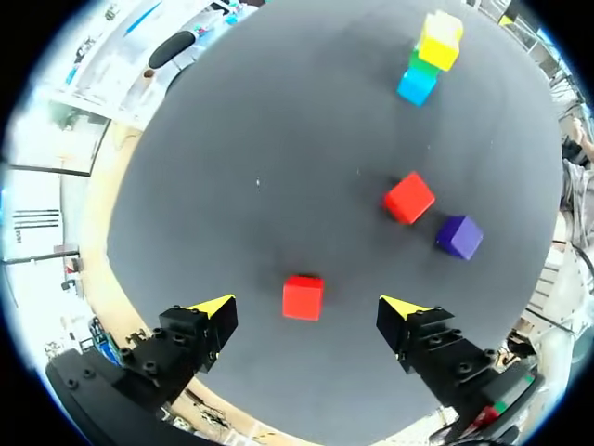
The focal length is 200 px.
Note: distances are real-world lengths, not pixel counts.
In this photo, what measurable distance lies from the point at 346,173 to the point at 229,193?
119mm

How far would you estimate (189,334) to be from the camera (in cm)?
6.1

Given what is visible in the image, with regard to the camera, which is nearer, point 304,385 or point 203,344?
point 203,344

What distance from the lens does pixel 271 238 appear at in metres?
0.185

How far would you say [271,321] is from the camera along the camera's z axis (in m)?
0.188

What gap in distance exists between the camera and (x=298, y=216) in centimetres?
18.0

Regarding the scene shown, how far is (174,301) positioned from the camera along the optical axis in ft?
0.697

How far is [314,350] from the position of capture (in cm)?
18.1

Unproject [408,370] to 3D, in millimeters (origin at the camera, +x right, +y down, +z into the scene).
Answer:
(45, 63, 60)

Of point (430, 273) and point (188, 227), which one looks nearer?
point (430, 273)

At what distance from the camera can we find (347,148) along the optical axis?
0.171m

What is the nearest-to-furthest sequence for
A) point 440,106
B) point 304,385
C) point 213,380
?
point 440,106 → point 304,385 → point 213,380

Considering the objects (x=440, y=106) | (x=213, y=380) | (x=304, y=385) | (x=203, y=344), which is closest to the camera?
(x=203, y=344)

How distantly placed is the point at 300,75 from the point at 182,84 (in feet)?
0.682

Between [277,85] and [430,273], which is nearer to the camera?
[430,273]

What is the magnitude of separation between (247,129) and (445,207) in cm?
22.1

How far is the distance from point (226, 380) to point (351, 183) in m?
0.312

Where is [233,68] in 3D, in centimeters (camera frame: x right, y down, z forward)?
(-10.1, -22.1, 19.1)

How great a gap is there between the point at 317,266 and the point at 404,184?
0.104 meters

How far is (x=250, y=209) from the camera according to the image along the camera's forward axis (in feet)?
0.617

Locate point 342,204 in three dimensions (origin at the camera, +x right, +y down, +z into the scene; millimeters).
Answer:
(32, -20, 173)

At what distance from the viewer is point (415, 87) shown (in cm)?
13.3

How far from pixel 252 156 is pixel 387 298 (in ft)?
0.574
